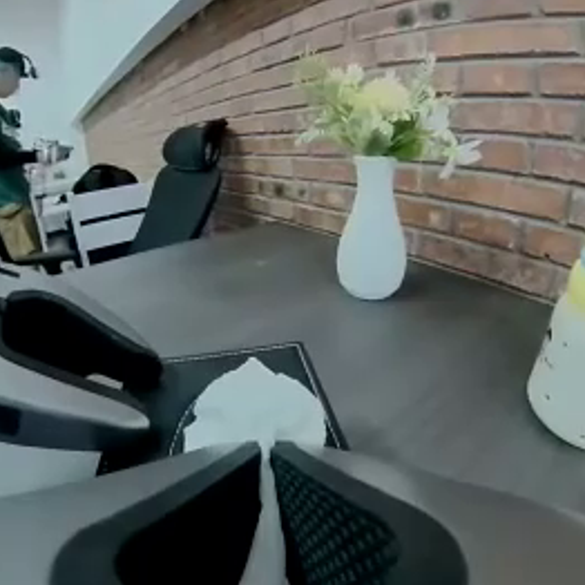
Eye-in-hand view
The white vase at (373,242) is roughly 7.9 centimeters across.
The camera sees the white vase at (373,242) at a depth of 46.2 centimeters.
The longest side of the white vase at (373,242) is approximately 19.8 centimeters.
